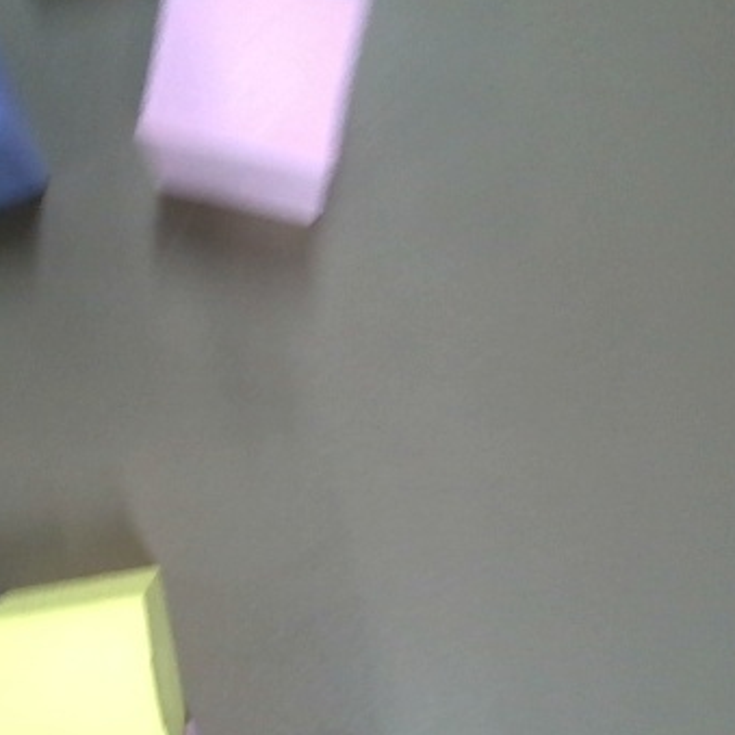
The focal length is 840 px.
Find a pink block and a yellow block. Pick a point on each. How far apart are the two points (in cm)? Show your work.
Pink block: at (256, 50), depth ≈ 26.4 cm
Yellow block: at (72, 660), depth ≈ 27.2 cm
Difference in the image plane ≈ 20.3 cm
Depth difference = 27.2 − 26.4 = 0.8 cm
Distance = √(difference in the image plane² + depth difference²) = √(20.3² + 0.8²) = 20.3 cm
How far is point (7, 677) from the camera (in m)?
0.270
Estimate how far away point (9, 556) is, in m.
0.328
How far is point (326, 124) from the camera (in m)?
0.266
